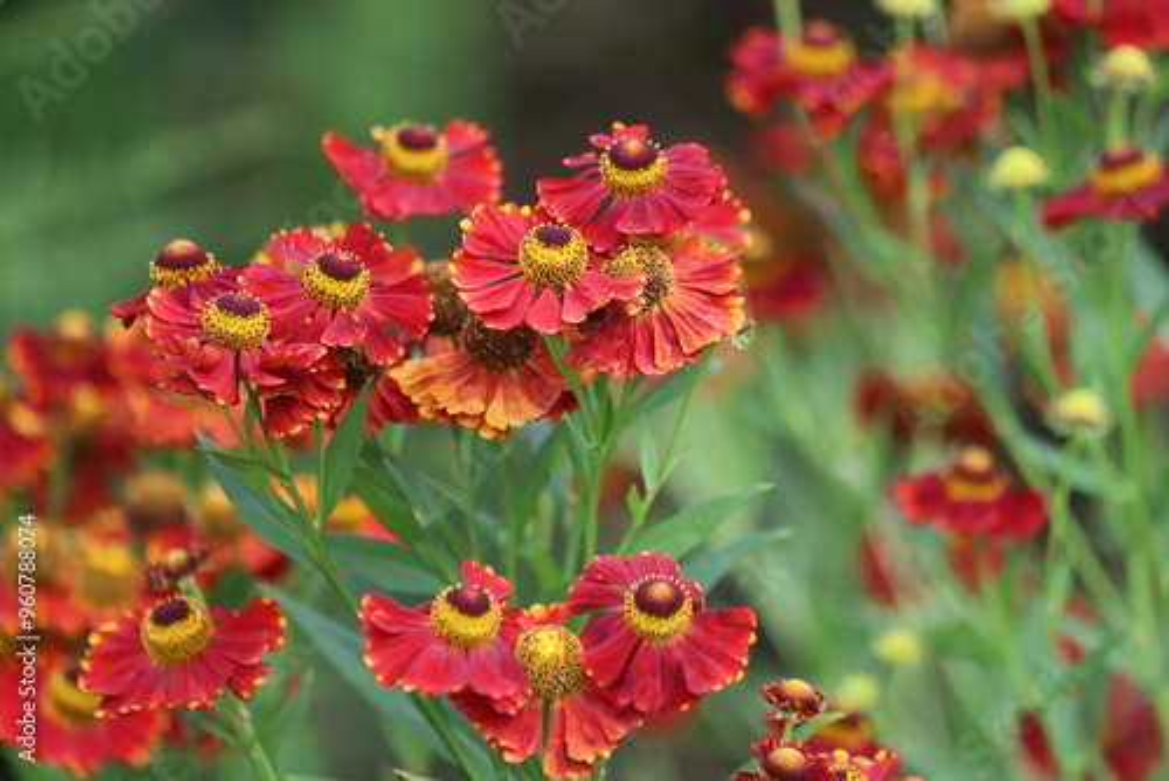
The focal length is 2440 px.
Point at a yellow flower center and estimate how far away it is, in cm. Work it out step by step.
Position in the image: (550, 660)
Edges: (536, 627), (564, 695)
Size in pixels = √((564 - 536)² + (695 - 627)²) = 74 px
Physical size ≈ 1.6 cm
Distance = focal length · physical size / size in pixels = 2440 · 1.6 / 74 = 52.8 cm
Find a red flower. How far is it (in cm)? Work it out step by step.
Position in the image: (181, 655)
Edges: (80, 679), (284, 632)
Size in pixels = √((284 - 80)² + (679 - 632)²) = 209 px
Physical size ≈ 5.0 cm
Distance = focal length · physical size / size in pixels = 2440 · 5.0 / 209 = 58.4 cm
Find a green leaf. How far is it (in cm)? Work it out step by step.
Position in the image: (693, 524)
Edges: (623, 550), (770, 485)
Size in pixels = √((770 - 623)² + (550 - 485)²) = 161 px
Physical size ≈ 4.0 cm
Distance = focal length · physical size / size in pixels = 2440 · 4.0 / 161 = 60.6 cm
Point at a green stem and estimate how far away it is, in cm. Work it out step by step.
Position in the image: (1041, 92)
Edges: (1029, 19), (1055, 169)
Size in pixels = √((1055 - 1029)² + (169 - 19)²) = 152 px
Physical size ≈ 5.3 cm
Distance = focal length · physical size / size in pixels = 2440 · 5.3 / 152 = 85.1 cm
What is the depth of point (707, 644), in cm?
55.6
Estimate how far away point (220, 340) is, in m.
0.558
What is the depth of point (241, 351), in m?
0.559
